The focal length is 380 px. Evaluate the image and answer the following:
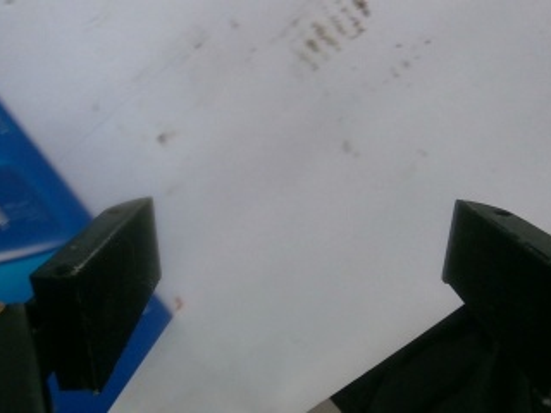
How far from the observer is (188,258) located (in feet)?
1.00

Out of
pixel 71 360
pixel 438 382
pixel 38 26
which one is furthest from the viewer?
pixel 438 382

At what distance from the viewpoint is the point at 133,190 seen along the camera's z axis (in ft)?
0.98

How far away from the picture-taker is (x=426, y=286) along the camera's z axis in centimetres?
30.7

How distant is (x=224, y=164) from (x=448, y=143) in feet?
0.57

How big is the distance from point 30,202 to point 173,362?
0.572 ft

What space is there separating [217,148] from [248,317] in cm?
14.2

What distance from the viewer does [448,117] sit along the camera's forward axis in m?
0.29

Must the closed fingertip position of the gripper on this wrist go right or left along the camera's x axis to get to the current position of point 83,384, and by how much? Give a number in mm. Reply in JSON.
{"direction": "left", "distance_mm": 44}

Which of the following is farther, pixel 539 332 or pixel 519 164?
pixel 519 164

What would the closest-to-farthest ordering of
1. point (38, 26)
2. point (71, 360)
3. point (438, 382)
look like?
point (71, 360) < point (38, 26) < point (438, 382)

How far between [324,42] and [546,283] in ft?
0.83

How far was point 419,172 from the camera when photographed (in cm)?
29.4

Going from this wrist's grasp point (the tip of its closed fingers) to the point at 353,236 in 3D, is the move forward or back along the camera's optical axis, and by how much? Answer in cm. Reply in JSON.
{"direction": "forward", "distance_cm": 18.8}

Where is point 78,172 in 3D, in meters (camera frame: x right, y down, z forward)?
(-0.159, -0.027, 0.296)

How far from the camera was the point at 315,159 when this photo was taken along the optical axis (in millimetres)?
294

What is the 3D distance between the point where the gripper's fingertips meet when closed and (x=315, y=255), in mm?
195

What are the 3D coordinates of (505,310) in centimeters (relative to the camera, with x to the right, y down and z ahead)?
(4.9, 2.2, 8.1)

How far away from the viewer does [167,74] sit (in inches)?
11.24

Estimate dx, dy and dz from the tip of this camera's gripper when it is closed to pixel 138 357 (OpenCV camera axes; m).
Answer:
(-0.098, 0.093, 0.133)

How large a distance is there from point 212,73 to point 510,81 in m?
0.23

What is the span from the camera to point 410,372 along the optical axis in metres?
0.38

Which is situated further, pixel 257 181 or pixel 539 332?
pixel 257 181

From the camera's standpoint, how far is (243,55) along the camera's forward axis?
28.3 centimetres

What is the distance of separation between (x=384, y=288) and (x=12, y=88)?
338 mm

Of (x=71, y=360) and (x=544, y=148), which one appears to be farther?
(x=544, y=148)

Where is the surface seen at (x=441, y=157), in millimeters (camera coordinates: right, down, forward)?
(128, -38, 292)
